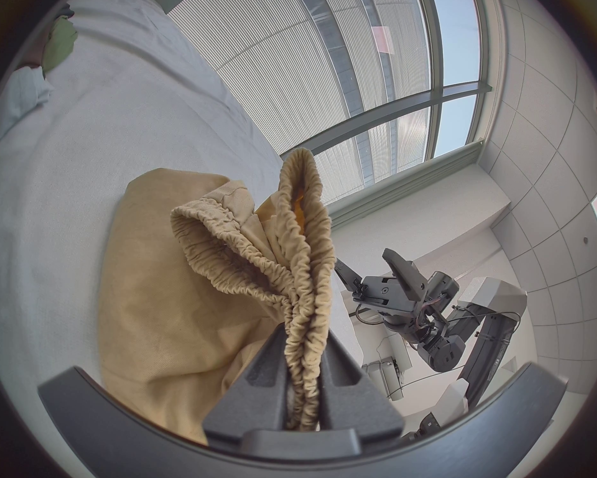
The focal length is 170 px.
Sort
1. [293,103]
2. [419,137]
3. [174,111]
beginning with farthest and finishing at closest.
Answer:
[419,137], [293,103], [174,111]

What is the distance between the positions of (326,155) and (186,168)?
1305 mm

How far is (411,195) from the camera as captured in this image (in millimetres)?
1813

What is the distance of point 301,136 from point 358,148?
531 millimetres

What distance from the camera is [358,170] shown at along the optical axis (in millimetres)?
1517

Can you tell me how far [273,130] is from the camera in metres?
1.075

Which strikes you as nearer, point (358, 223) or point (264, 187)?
point (264, 187)

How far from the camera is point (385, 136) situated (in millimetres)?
1248

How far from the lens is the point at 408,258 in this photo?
1.650m

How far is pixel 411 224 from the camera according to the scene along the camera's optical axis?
5.662ft

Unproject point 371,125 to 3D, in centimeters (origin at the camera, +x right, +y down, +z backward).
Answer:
(58.8, -91.6, -109.8)

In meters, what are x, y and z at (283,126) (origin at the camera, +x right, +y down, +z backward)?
(-0.110, -0.834, -1.072)

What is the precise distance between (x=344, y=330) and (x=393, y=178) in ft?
5.403

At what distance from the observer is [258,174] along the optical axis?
0.549 metres

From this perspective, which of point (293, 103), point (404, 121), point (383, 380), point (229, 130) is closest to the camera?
point (229, 130)

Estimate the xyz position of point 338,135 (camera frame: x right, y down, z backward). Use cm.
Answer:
(31.9, -81.4, -115.1)

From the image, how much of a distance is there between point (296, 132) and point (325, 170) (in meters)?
0.444

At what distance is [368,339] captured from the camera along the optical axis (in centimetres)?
200.7

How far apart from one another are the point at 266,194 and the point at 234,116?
36.3 centimetres

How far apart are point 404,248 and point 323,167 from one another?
1.281 metres

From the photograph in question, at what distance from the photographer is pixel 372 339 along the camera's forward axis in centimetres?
199.3

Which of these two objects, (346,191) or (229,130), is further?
(346,191)

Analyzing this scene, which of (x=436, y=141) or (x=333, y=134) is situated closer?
(x=333, y=134)
